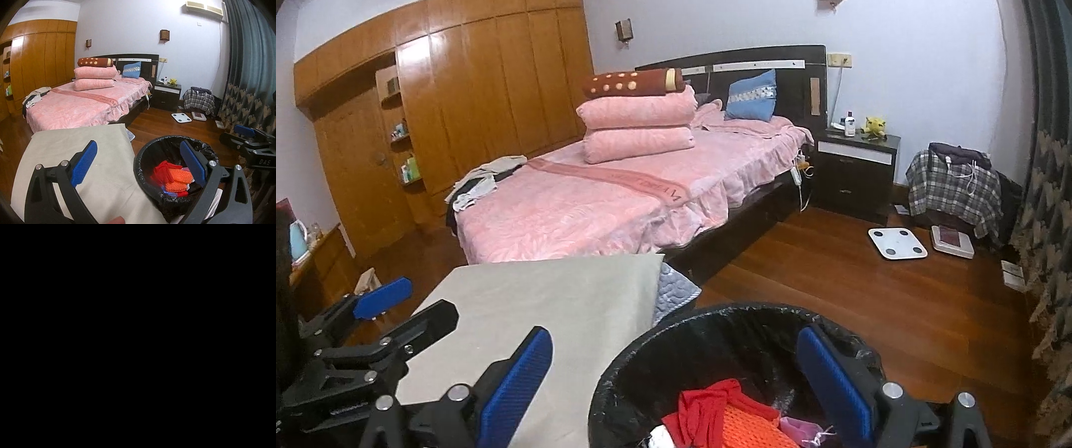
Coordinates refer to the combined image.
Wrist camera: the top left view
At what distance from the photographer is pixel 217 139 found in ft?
3.886

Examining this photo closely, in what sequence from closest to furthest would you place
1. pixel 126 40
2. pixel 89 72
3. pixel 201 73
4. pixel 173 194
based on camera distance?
1. pixel 173 194
2. pixel 89 72
3. pixel 201 73
4. pixel 126 40

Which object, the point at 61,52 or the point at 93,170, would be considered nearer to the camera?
the point at 93,170

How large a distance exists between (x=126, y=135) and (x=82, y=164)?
446mm

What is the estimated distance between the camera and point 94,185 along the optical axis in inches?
10.06

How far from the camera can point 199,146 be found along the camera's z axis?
41.2 centimetres

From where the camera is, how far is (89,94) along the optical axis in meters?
1.173

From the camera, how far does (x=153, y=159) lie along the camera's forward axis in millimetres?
418

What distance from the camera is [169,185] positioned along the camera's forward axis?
33.4cm

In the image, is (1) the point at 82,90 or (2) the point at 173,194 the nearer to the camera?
(2) the point at 173,194

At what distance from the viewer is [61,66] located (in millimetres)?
2411

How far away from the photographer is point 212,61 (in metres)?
1.535

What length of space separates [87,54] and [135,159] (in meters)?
3.291

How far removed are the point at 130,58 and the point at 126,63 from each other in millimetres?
165

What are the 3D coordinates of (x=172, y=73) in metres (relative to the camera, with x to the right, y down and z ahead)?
(0.681, -0.804, 1.974)

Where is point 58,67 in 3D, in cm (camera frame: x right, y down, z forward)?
(-248.1, -140.6, 235.4)

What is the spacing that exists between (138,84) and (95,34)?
2215 millimetres
